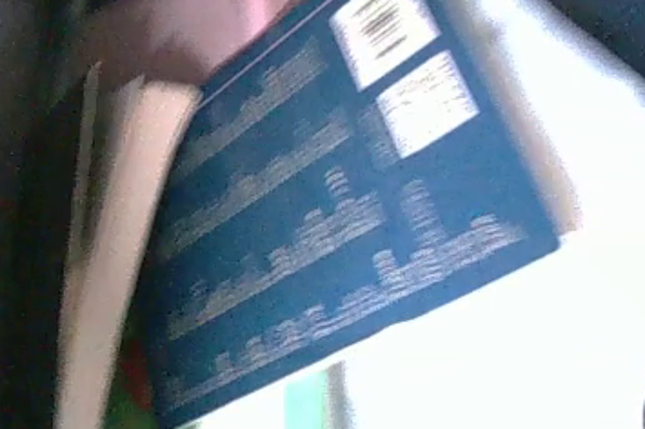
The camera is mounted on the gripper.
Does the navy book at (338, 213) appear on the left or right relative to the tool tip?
right
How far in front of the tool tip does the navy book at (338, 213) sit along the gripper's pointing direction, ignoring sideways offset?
5.6 in
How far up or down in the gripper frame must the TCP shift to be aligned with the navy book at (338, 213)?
2.5 in down
